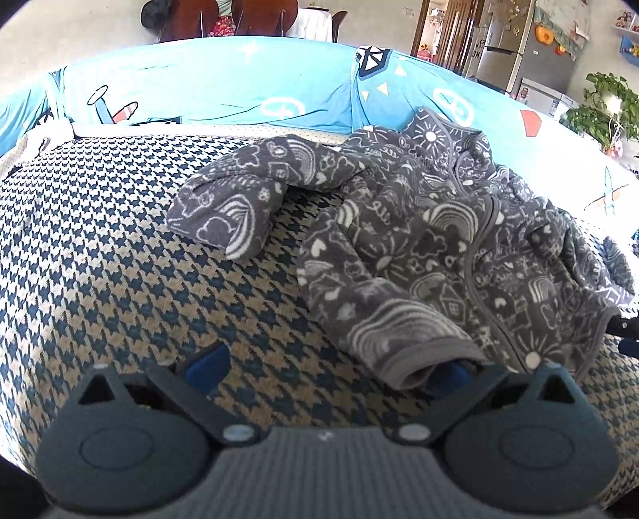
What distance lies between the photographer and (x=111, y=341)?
0.17 metres

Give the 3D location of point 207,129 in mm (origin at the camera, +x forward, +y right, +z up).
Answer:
(421, -195, 240)

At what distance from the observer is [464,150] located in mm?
426

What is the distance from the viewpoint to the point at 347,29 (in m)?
2.80

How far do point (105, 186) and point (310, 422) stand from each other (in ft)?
1.23

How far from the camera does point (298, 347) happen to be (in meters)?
0.20

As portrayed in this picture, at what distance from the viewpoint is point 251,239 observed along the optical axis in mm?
230

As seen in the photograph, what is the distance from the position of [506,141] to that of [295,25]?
1.61 metres

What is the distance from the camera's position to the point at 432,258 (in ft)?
0.83

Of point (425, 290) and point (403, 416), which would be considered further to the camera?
point (425, 290)

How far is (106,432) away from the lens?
47 mm

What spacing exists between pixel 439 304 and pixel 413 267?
0.04m

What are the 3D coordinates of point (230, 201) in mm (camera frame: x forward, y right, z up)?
(220, -75, 58)

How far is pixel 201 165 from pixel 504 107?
1.687 feet

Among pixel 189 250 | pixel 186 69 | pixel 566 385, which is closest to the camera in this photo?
pixel 566 385

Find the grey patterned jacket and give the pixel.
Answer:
[439,248]

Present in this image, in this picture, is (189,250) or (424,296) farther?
(189,250)

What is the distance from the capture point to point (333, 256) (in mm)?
209
